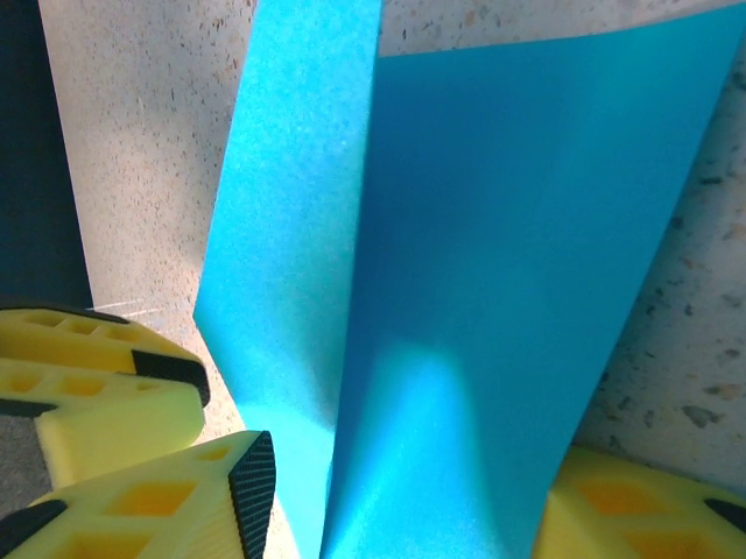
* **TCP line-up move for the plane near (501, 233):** Right 2.0 centimeters, up 4.5 centimeters.
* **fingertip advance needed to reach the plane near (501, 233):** 0.6 centimeters.
